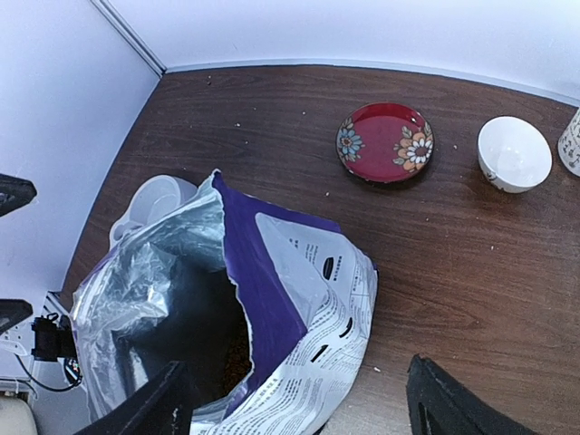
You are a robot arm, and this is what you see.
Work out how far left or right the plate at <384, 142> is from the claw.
143 millimeters to the right.

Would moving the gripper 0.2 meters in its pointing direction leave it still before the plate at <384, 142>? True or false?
true

